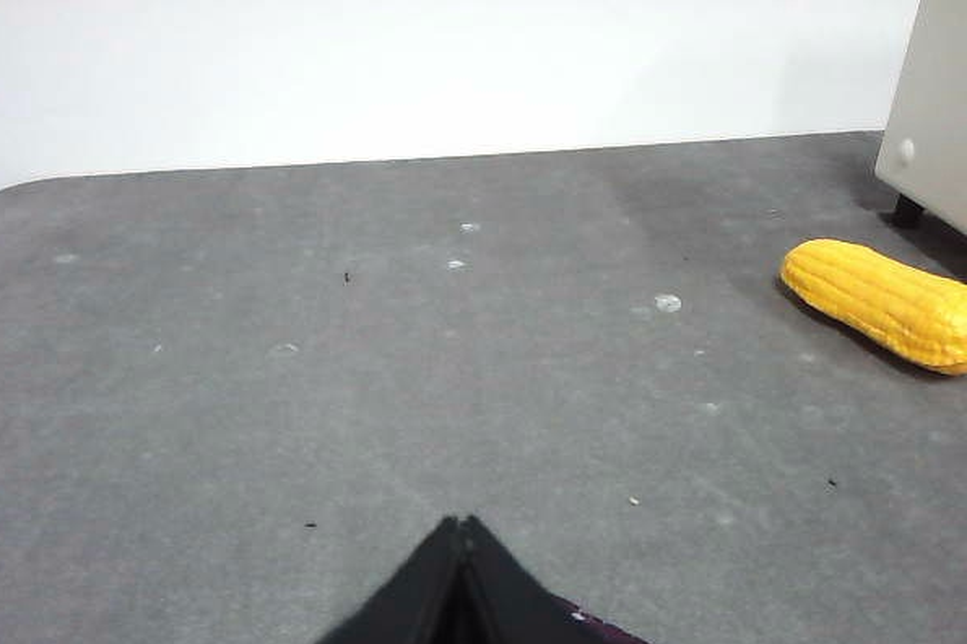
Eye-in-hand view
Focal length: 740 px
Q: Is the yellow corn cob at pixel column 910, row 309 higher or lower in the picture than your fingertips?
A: higher
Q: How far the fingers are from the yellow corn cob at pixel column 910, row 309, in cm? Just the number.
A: 33.9
